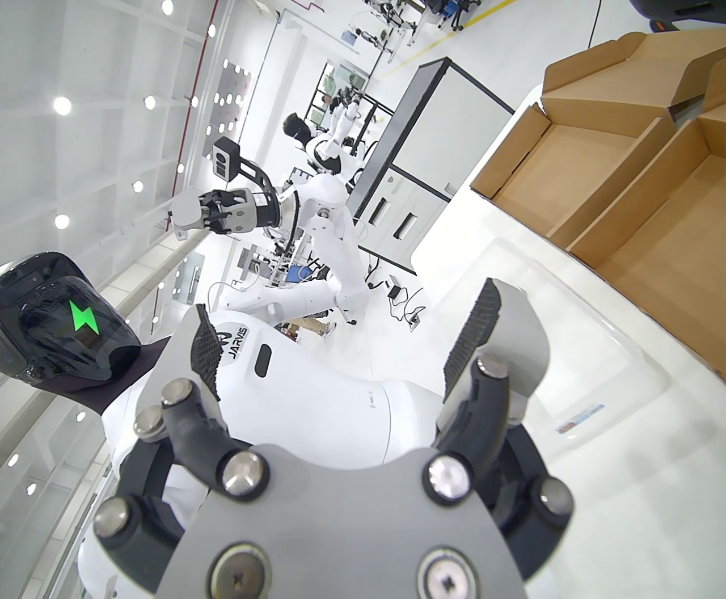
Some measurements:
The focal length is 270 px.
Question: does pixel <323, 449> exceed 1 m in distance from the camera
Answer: no

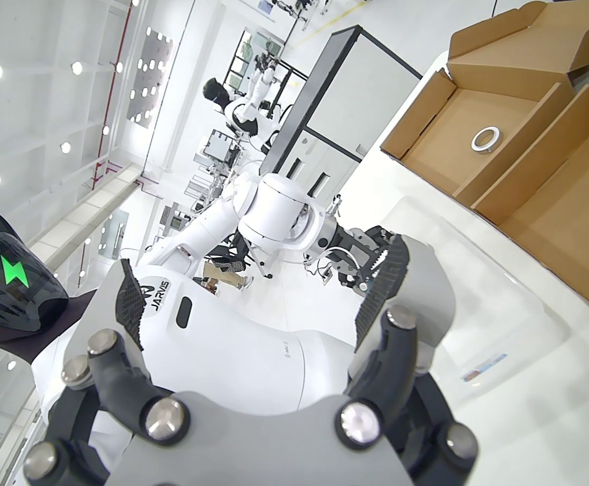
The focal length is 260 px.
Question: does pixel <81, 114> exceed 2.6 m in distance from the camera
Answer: yes

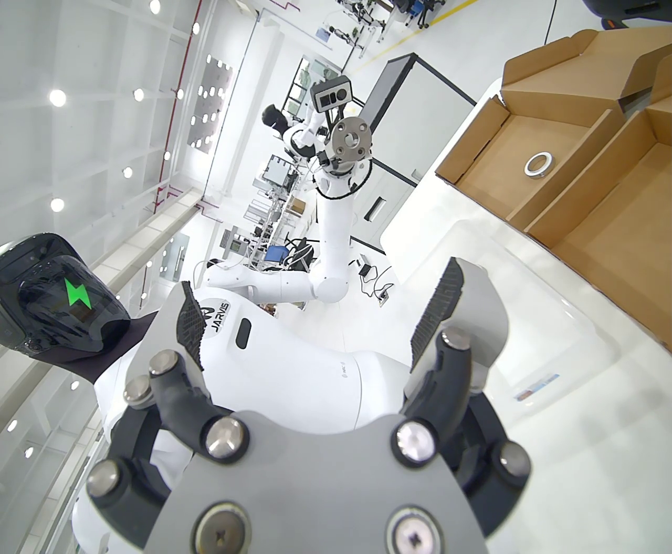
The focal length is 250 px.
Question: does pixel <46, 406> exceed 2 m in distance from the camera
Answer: yes

